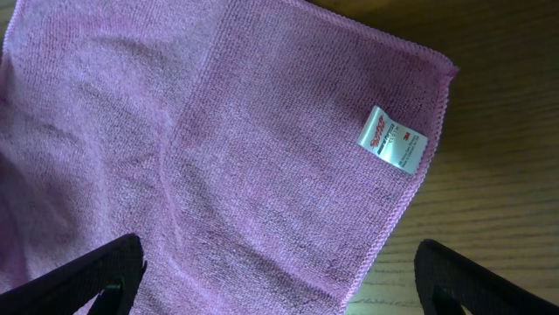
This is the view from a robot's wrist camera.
Can you confirm the lavender cloth near (187, 105) lies to the right of the end effector? Write 1 for yes and 0 for no.
0
How far does the TCP still need to travel forward to reach the level of the lavender cloth near (187, 105)?
0.10 m
Quick one: depth of the small white label near (389, 139)?
0.15 m
How much lateral travel brings the tool tip in line with the small white label near (389, 139)?
0.06 m to the right
